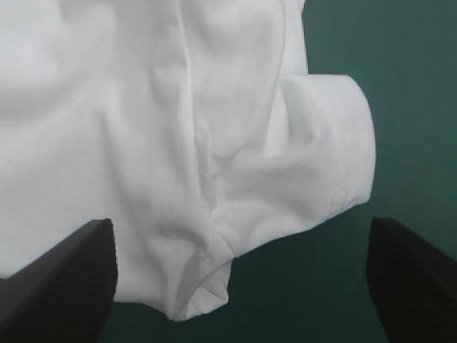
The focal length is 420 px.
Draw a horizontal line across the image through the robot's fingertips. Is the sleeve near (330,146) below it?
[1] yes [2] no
[2]
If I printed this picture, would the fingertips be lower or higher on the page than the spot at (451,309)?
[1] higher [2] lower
[1]
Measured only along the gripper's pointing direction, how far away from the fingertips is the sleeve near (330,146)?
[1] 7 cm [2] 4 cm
[2]
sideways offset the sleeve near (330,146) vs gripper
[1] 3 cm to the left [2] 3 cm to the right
[2]
